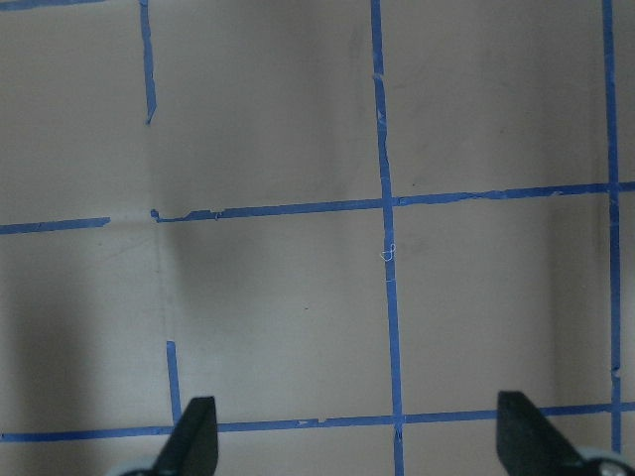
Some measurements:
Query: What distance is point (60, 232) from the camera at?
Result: 499 millimetres
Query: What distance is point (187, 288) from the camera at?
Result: 501 millimetres
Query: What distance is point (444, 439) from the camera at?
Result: 506 millimetres
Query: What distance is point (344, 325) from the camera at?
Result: 500 millimetres
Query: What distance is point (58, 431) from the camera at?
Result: 515 millimetres
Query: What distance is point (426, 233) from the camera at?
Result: 490 millimetres
